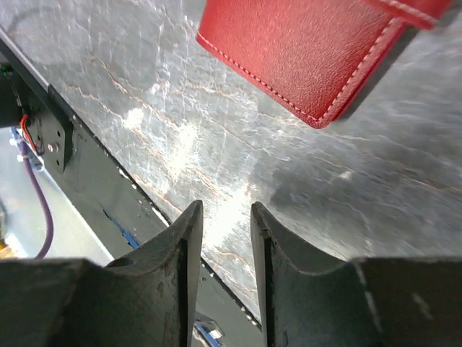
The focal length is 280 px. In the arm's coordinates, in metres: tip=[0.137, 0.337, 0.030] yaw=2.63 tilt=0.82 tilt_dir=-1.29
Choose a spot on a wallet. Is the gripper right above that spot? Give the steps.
Wallet: pixel (310, 53)
Going straight down, the gripper lands at: (245, 196)
Offset right in the picture ≈ 0.040 m
Offset up in the picture ≈ 0.074 m
Picture right, in the arm's axes = (cos(yaw), sin(yaw)) = (cos(2.63), sin(2.63)) = (-0.872, 0.490)
Picture up, in the arm's axes = (-sin(yaw), cos(yaw)) = (-0.490, -0.872)
Move = offset right * picture right + offset up * picture up = 0.040 * (-0.872, 0.490) + 0.074 * (-0.490, -0.872) = (-0.071, -0.045) m
Target = tip + move = (0.137, 0.337) + (-0.071, -0.045) = (0.066, 0.292) m
Distance to move = sqrt((-0.071)^2 + (-0.045)^2) = 0.084 m
Lined up (within 0.02 m)? 0.084 >= 0.02, so no
